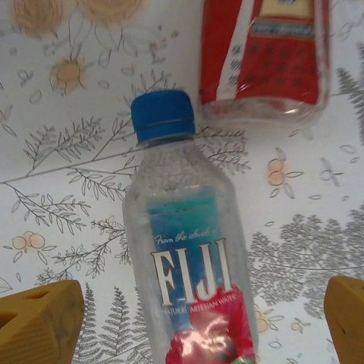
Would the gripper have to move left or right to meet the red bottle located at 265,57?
Right
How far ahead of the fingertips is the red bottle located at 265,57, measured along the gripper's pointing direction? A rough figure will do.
6cm
